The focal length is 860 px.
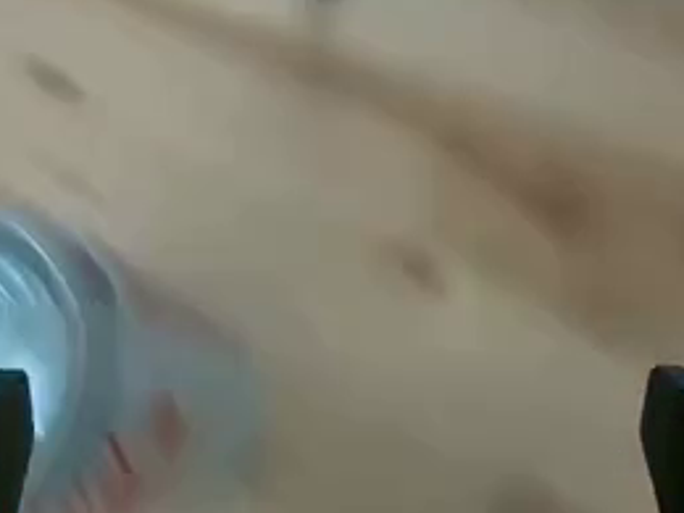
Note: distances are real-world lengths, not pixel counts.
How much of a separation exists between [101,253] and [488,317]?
0.126m

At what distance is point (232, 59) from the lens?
292mm

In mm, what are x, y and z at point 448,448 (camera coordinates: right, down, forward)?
(30, 55, 250)

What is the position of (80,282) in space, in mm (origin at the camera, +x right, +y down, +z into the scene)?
(-46, 5, 148)

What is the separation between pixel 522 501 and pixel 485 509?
10mm

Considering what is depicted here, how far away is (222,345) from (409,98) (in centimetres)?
9.9

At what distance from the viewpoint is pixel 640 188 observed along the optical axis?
0.261 meters

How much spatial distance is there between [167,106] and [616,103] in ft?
0.476

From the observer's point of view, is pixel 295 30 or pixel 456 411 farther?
pixel 295 30

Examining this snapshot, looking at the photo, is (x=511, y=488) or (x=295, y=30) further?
(x=295, y=30)

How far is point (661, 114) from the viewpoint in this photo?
10.48 inches

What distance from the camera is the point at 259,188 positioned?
10.96 inches

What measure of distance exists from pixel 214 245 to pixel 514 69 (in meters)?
0.110

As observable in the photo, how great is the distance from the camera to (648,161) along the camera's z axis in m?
0.263

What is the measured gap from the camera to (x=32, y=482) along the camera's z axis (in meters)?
0.138

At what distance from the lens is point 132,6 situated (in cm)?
30.3

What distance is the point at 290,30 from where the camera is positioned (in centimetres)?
29.2

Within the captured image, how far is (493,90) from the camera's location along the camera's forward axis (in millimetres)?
276

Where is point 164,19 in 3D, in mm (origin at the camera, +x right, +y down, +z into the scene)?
(-63, -83, 300)

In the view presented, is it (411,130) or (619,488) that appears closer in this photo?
(619,488)

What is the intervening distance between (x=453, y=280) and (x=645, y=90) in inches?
3.24
